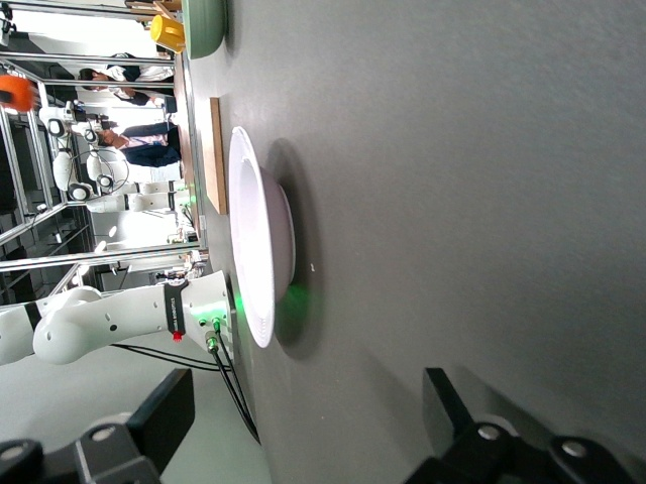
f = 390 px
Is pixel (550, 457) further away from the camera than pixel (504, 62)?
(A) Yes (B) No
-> B
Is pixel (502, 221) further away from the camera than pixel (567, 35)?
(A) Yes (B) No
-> A
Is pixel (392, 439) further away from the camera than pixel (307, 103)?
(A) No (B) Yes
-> A
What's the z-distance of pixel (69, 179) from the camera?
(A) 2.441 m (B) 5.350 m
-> A
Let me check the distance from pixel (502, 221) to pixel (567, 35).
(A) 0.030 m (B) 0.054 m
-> B
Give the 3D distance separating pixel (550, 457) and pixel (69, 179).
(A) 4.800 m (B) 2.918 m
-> B
